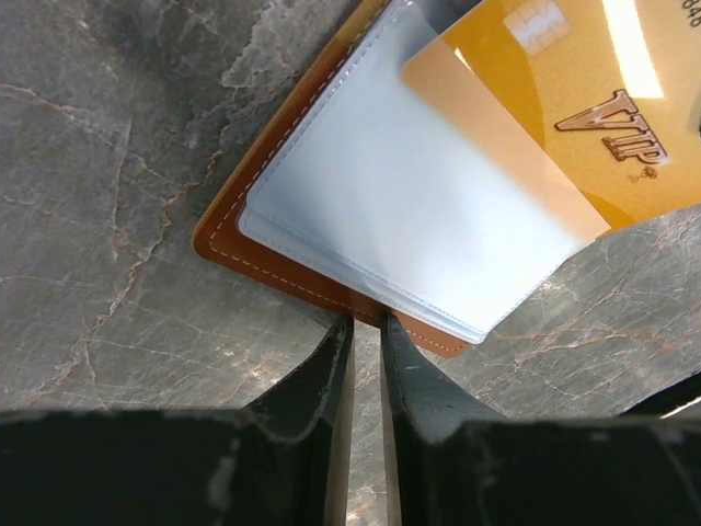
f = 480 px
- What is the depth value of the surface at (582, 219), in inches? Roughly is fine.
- 5 in
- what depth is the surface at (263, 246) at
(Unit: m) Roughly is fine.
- 0.11 m
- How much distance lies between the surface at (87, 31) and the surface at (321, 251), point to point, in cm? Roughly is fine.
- 6 cm
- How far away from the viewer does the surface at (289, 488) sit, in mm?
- 44 mm
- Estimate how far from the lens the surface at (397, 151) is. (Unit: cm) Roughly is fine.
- 11 cm
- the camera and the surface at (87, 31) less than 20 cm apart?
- yep
